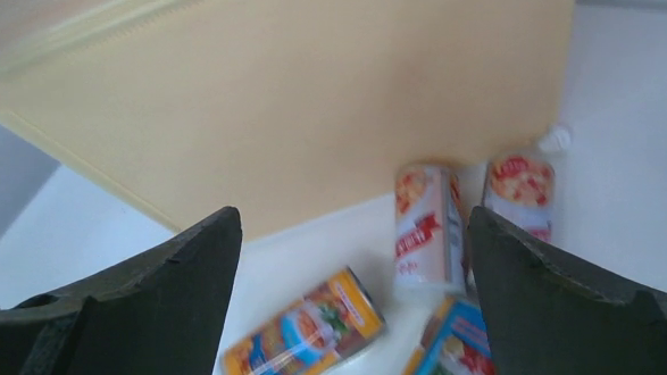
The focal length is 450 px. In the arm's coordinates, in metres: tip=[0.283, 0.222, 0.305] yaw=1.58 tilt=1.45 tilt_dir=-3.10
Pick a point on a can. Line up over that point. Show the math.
Can: at (326, 327)
Going straight down, the gripper lands at: (438, 341)
Gap right in the image ≈ -0.093 m
Gap up in the image ≈ 0.016 m
Image right, in the arm's axes = (cos(yaw), sin(yaw)) = (cos(1.58), sin(1.58)) = (-0.009, 1.000)
Image up, in the arm's axes = (-sin(yaw), cos(yaw)) = (-1.000, -0.009)
Move = gap right × image right + gap up × image up = -0.093 × (-0.009, 1.000) + 0.016 × (-1.000, -0.009) = (-0.015, -0.093) m
New position = tip + move = (0.283, 0.222) + (-0.015, -0.093) = (0.268, 0.129) m
Length of the move = √((-0.015)² + (-0.093)²) = 0.094 m
Lined up before the move (within 0.02 m)? 0.094 ≥ 0.02, so no
